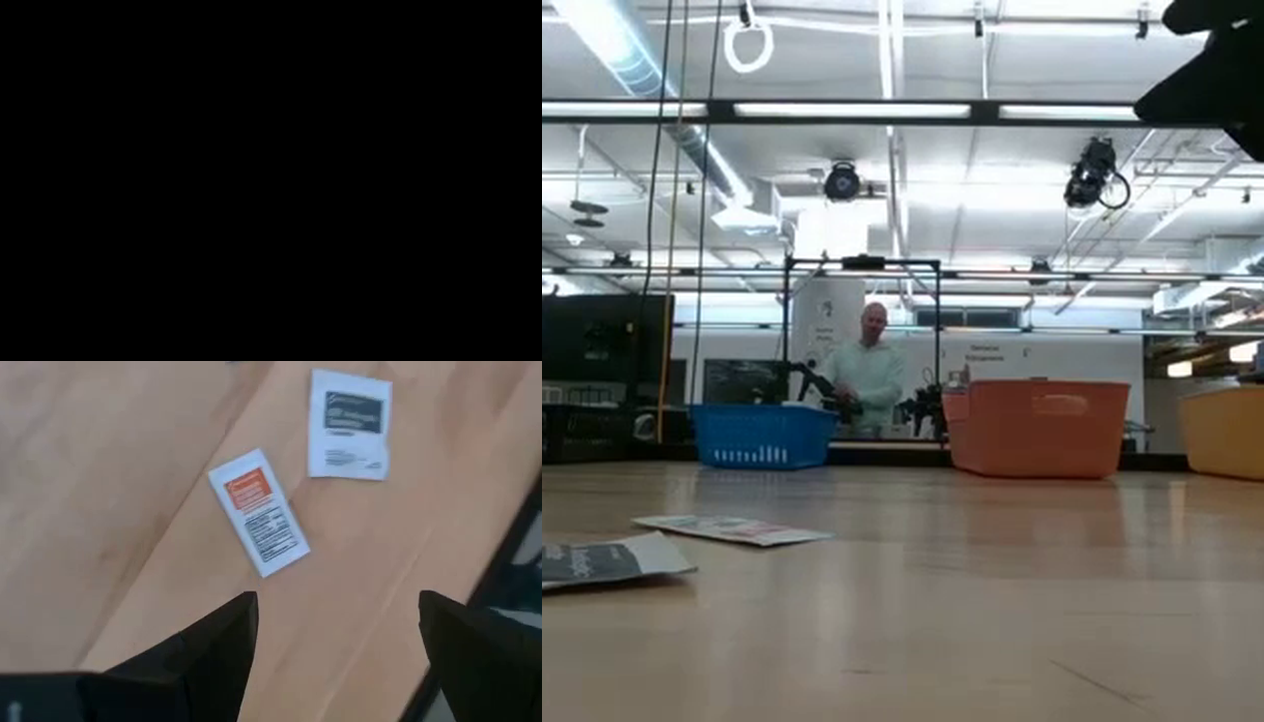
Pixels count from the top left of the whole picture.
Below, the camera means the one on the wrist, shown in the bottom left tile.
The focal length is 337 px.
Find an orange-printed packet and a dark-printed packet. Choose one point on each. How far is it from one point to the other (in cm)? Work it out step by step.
Orange-printed packet: pixel (259, 511), depth ≈ 18.2 cm
Dark-printed packet: pixel (349, 438), depth ≈ 19.2 cm
Difference across the image ≈ 6.7 cm
Depth difference = 19.2 - 18.2 = 1.0 cm
Distance = √(difference across the image² + depth difference²) = √(6.7² + 1.0²) = 6.8 cm
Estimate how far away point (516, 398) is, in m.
0.230
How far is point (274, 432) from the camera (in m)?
0.180
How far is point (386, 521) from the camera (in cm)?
21.0
